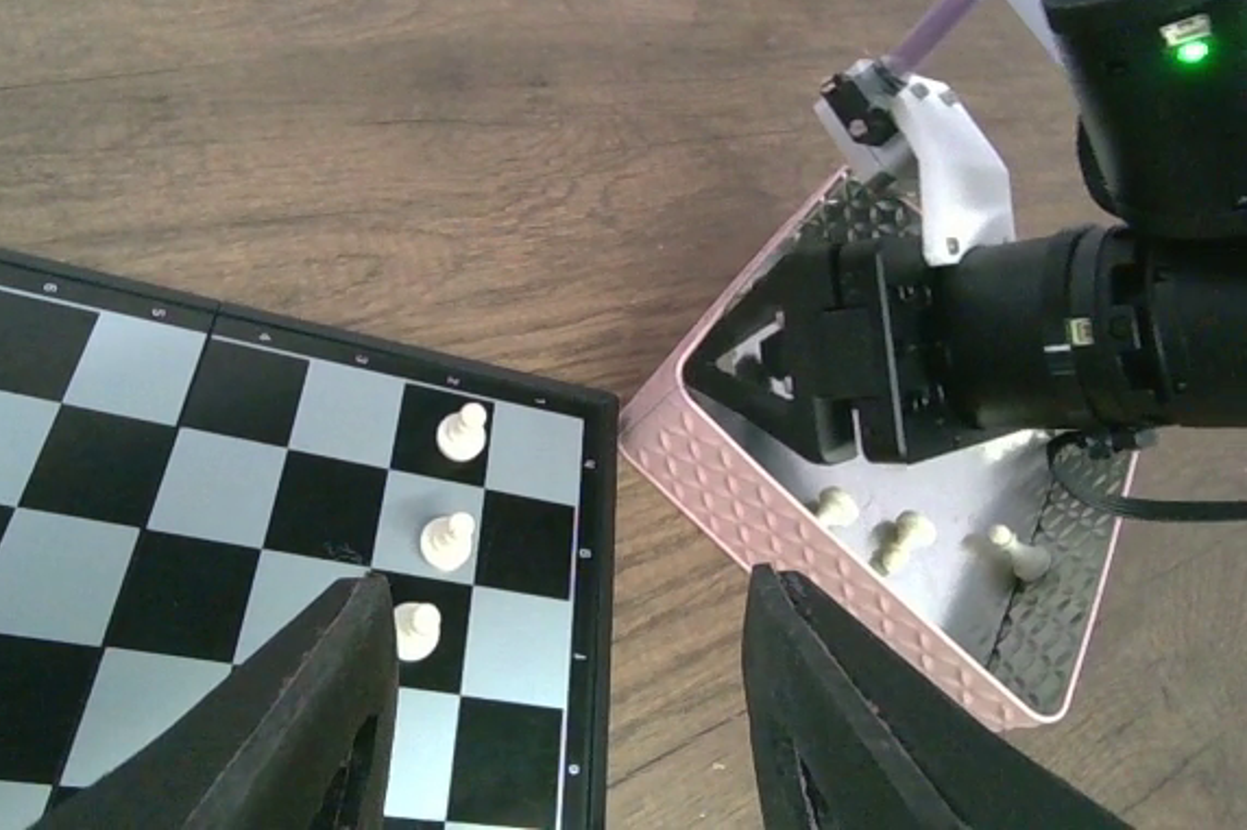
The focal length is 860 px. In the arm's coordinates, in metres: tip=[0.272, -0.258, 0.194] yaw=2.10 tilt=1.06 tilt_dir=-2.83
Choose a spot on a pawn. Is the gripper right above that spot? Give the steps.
Pawn: at (1030, 558)
Spot straight below the gripper: (337, 778)
Error right in the picture: about 0.253 m
Error up in the picture: about 0.082 m
Picture right, in the arm's axes = (cos(yaw), sin(yaw)) = (cos(2.10), sin(2.10)) = (-0.505, 0.863)
Picture up, in the arm's axes = (-sin(yaw), cos(yaw)) = (-0.863, -0.505)
Move = error right * picture right + error up * picture up = 0.253 * (-0.505, 0.863) + 0.082 * (-0.863, -0.505) = (-0.199, 0.177) m
Goal = tip + move = (0.272, -0.258) + (-0.199, 0.177) = (0.073, -0.081) m
Length of the move = sqrt((-0.199)^2 + 0.177^2) = 0.266 m
Lined up (within 0.02 m)? 0.266 >= 0.02, so no
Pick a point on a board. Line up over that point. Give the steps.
Board: at (118, 475)
Spot straight below the gripper: (337, 778)
Error right in the picture: about -0.074 m
Error up in the picture: about 0.072 m
Picture right, in the arm's axes = (cos(yaw), sin(yaw)) = (cos(2.10), sin(2.10)) = (-0.505, 0.863)
Picture up, in the arm's axes = (-sin(yaw), cos(yaw)) = (-0.863, -0.505)
Move = error right * picture right + error up * picture up = -0.074 * (-0.505, 0.863) + 0.072 * (-0.863, -0.505) = (-0.025, -0.100) m
Goal = tip + move = (0.272, -0.258) + (-0.025, -0.100) = (0.247, -0.358) m
Length of the move = sqrt((-0.025)^2 + (-0.100)^2) = 0.103 m
Already lined up (within 0.02 m)? 0.103 >= 0.02, so no
